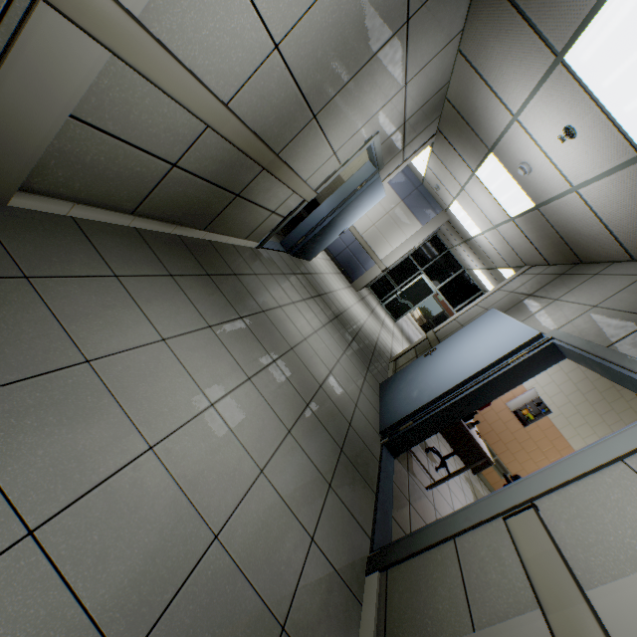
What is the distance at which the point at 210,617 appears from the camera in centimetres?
123

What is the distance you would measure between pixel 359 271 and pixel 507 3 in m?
7.15

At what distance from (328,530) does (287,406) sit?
2.96 ft

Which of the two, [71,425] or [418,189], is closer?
[71,425]

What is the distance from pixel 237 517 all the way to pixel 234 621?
39cm

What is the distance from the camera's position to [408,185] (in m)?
8.96

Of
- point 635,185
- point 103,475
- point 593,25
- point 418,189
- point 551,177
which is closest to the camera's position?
point 103,475

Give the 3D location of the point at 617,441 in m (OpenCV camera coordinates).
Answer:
(1.59, 0.65, 1.69)

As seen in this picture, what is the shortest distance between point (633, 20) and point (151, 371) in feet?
11.4

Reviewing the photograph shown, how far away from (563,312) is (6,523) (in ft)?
14.7

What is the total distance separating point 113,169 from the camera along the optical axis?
1945 millimetres

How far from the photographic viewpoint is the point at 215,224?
10.8 ft

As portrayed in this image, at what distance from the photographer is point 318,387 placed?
3289 millimetres

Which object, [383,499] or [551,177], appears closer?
[383,499]

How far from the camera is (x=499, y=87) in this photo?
3340 mm

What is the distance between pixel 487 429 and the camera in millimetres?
6668

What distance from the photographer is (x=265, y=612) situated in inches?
55.4

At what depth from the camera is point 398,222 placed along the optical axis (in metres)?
9.16

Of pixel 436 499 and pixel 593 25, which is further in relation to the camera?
pixel 436 499

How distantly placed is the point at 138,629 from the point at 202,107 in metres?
2.46

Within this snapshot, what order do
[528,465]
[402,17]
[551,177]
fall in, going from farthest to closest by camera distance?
[528,465]
[551,177]
[402,17]

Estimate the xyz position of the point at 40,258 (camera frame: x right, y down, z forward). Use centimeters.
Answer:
(-143, -31, 163)

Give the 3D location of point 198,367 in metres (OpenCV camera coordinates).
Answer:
(-0.77, 0.32, 2.06)
